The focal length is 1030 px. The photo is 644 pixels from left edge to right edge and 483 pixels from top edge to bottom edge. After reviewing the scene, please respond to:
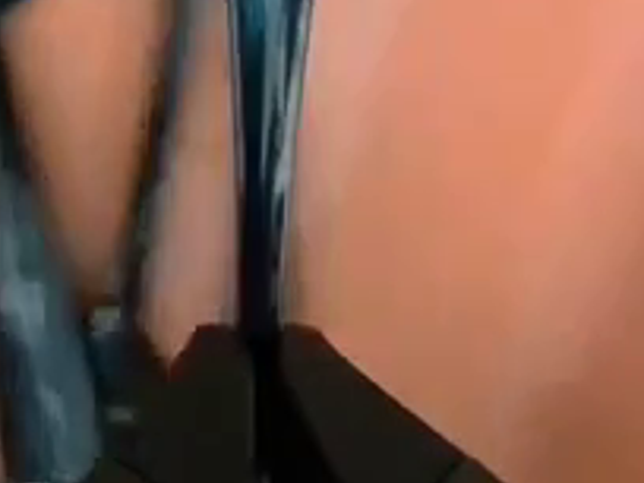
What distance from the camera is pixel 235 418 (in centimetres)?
8.2

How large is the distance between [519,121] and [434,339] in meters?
0.037

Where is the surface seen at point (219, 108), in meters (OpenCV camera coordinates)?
(-0.015, -0.019, 0.142)

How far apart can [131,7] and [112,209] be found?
0.094 ft

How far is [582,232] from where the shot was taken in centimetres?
16.9

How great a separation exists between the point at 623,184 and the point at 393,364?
4.5cm

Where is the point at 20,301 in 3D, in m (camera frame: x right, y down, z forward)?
(-0.043, 0.009, 0.143)

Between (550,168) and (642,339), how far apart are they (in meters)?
0.030

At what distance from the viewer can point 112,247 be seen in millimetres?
144

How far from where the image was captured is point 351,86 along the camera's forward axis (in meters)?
0.149

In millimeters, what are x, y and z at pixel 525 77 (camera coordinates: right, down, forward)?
(29, -25, 158)

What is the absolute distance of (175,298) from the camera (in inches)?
5.89

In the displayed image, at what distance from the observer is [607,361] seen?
0.172m

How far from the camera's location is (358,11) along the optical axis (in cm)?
14.5

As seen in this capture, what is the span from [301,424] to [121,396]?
0.074 meters

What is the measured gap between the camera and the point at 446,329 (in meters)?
0.169

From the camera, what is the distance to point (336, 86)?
5.86 inches

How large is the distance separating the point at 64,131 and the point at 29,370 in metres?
0.036
